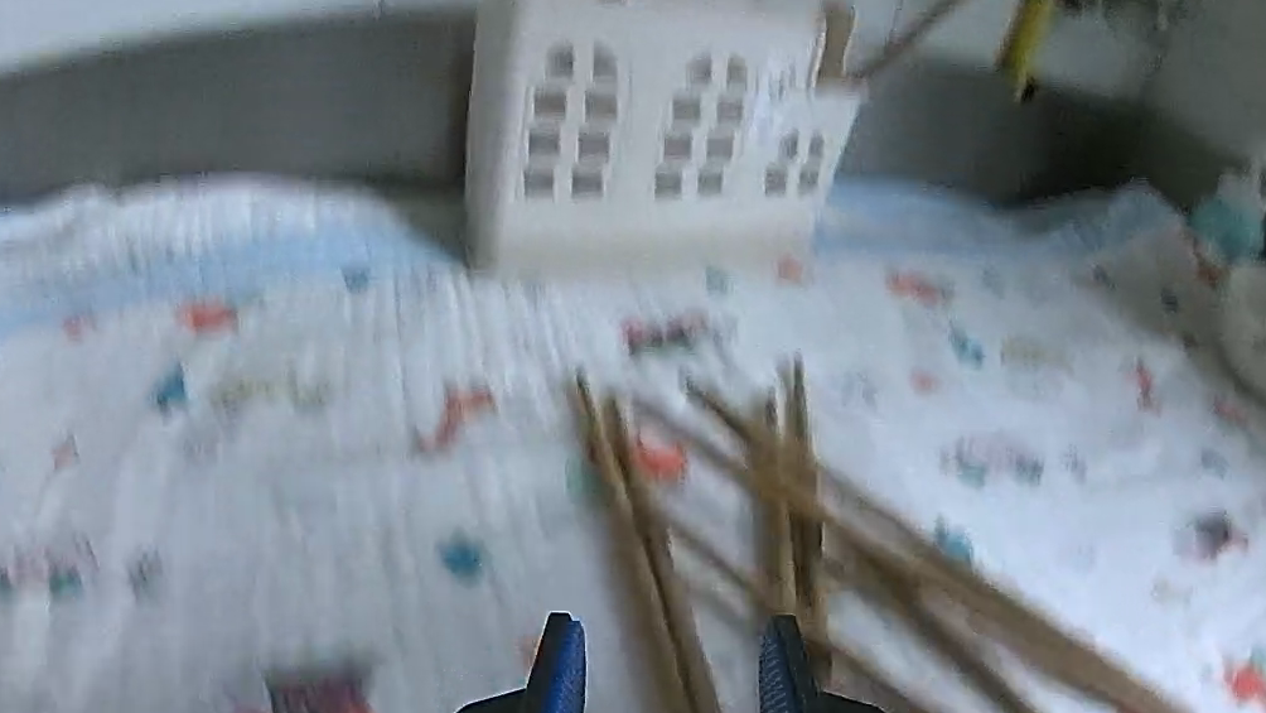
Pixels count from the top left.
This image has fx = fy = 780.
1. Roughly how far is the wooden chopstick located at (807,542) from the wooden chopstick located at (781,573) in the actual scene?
18 mm.
